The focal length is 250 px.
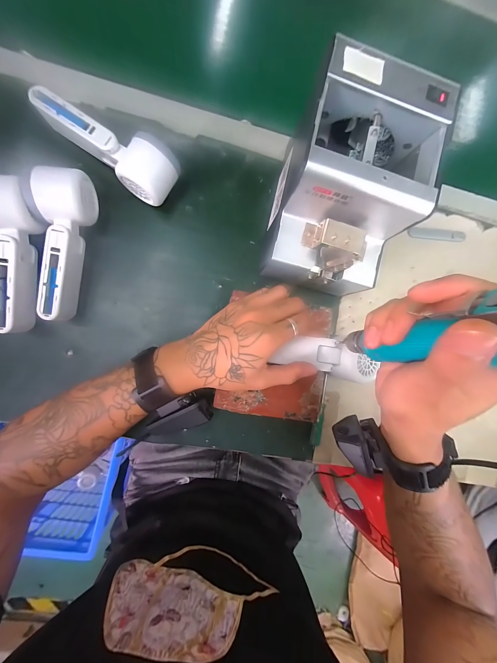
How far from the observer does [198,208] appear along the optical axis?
0.335 m

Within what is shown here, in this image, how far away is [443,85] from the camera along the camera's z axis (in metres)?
0.217

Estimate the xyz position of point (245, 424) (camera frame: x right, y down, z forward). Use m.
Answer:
(-0.004, 0.127, 0.341)

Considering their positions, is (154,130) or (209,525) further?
(209,525)

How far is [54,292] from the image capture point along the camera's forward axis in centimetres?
27.0

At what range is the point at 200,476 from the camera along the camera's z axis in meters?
0.418

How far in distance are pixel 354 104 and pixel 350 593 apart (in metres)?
1.549

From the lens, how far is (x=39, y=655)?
0.605 feet

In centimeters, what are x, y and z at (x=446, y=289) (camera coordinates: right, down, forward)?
(11.7, -2.5, 14.7)

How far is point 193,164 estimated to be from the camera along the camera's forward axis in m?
0.324

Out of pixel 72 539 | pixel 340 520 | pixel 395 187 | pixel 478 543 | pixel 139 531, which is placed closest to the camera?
pixel 395 187

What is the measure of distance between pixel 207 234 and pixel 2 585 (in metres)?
0.392

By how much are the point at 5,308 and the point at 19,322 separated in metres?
0.019

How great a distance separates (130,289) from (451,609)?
477 mm

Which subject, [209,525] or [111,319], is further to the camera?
[209,525]

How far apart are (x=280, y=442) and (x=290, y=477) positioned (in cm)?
18.1

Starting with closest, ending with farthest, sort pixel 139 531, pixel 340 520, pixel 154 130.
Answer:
pixel 154 130 < pixel 139 531 < pixel 340 520

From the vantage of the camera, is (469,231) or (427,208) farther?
(469,231)

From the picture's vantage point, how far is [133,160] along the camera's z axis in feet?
0.917

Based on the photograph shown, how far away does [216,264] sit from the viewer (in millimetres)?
339

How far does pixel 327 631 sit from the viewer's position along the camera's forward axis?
1.021 metres

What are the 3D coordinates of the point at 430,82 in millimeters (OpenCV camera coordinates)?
(158, -215, 216)

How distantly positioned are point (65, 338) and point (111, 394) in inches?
4.53
